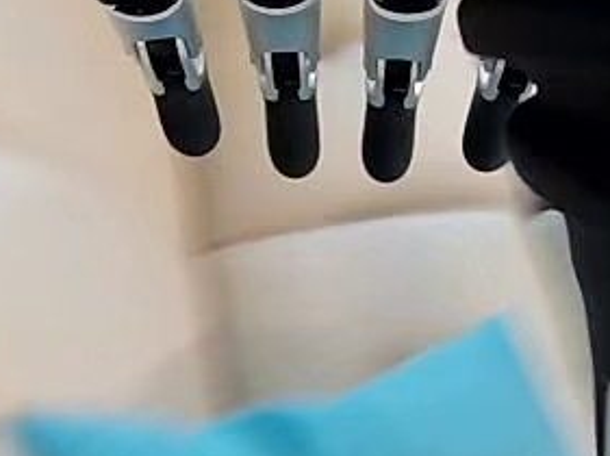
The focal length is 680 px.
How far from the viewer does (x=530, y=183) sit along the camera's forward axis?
0.068m

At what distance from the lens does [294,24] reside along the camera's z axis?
6.24 inches

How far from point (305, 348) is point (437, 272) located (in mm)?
128

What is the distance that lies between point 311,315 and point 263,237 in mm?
81

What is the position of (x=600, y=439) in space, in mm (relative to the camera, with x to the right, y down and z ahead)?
(32, 23, 69)

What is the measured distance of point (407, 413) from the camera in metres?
0.410

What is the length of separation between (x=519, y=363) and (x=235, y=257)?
0.801 feet

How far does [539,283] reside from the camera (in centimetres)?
56.2

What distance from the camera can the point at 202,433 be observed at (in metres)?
0.367

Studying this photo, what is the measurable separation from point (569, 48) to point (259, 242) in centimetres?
52.8

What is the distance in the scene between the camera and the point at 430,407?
0.417 metres

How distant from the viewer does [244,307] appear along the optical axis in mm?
553

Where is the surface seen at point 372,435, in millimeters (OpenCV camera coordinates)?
(40, 123, 389)

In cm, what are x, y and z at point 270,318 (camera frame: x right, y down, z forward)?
(-2.8, 7.5, 55.3)

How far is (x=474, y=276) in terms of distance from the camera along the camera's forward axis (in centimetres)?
56.2

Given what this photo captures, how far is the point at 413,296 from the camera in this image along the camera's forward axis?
554mm
